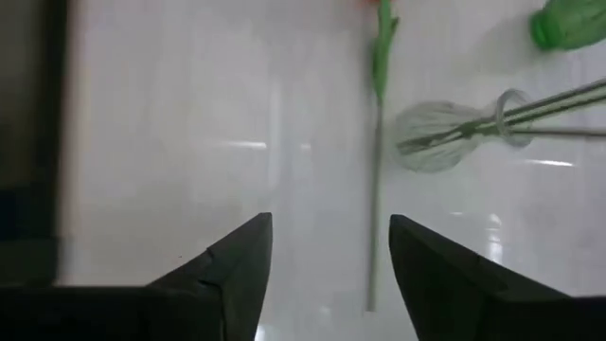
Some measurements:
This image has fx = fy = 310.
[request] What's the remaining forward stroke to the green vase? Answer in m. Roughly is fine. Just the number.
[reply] 0.29
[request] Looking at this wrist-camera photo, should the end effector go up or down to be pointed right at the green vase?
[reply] up
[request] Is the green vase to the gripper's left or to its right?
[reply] right
